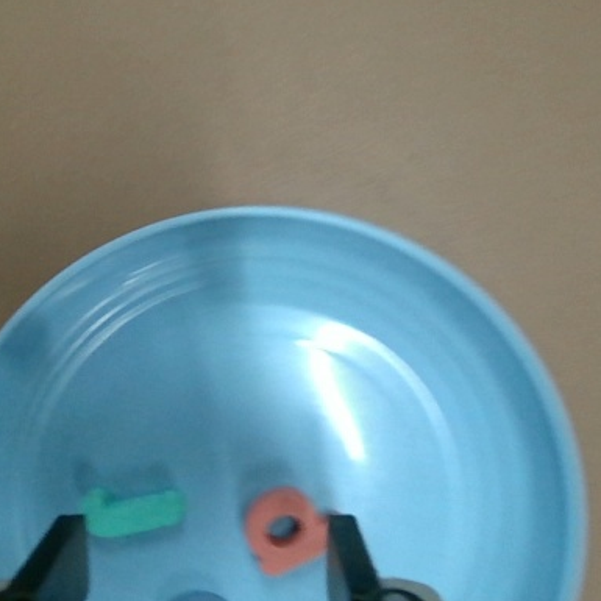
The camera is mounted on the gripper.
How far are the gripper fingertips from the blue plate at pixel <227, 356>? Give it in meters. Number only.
0.06
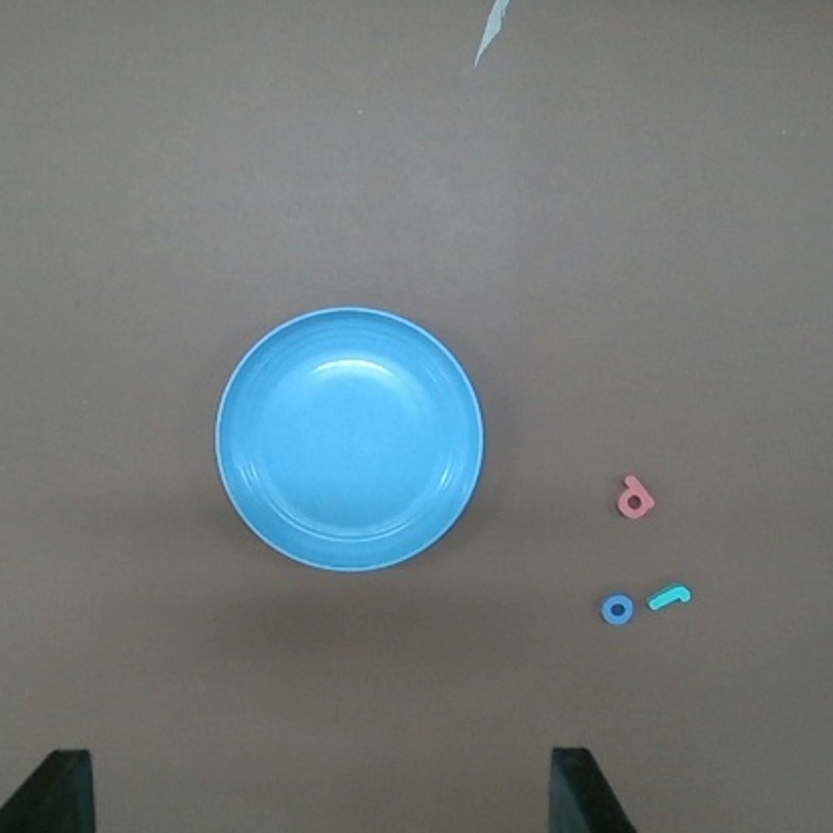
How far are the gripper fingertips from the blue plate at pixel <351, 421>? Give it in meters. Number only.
0.44
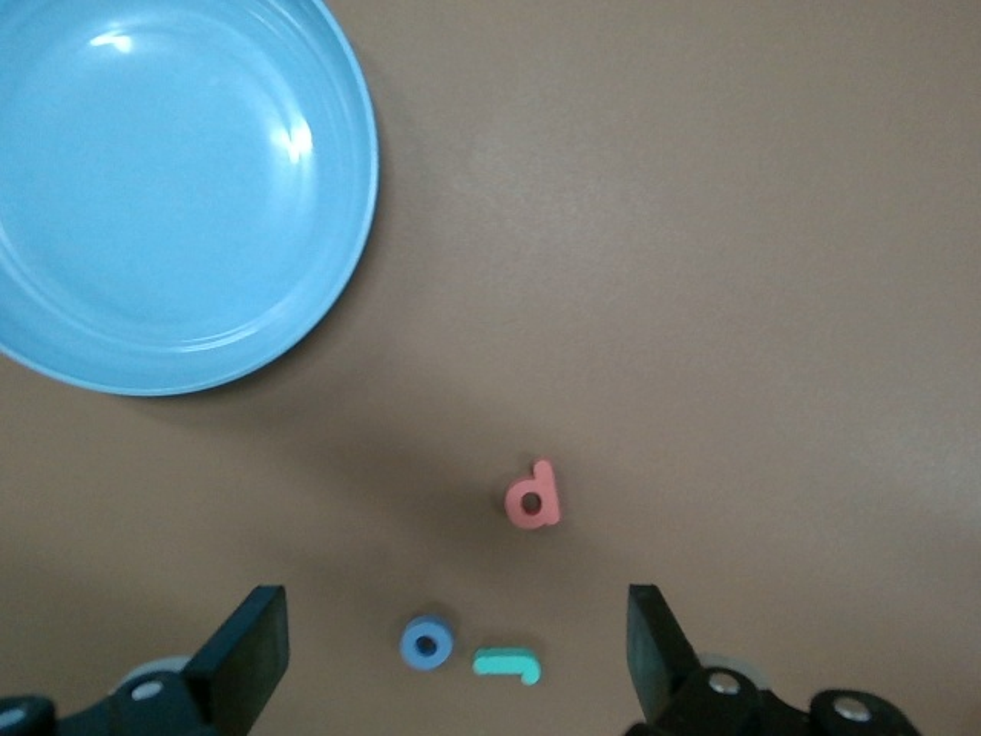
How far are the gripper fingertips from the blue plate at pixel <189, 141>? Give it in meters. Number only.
0.23
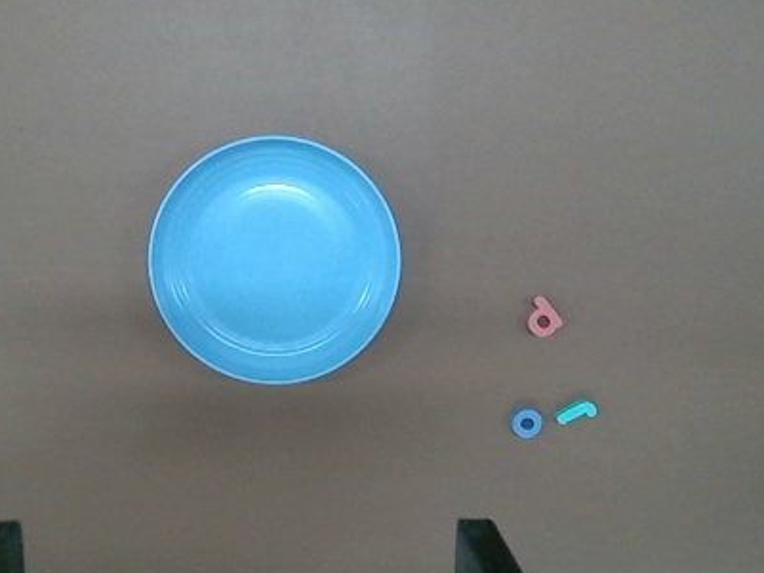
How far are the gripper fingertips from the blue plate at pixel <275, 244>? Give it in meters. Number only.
0.44
